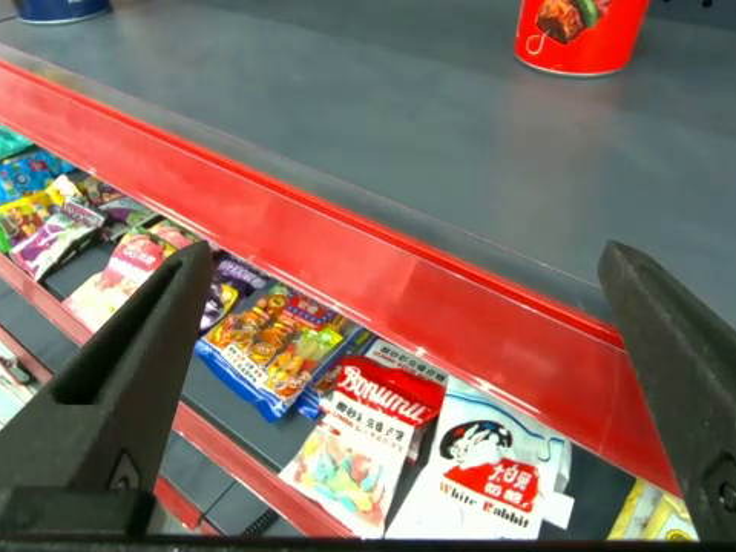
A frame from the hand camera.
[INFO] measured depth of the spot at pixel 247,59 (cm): 30.8
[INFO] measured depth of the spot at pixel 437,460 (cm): 51.3
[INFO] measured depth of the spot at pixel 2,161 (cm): 100.7
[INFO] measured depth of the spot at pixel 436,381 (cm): 57.9
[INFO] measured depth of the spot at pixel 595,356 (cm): 15.4
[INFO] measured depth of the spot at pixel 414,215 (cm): 18.8
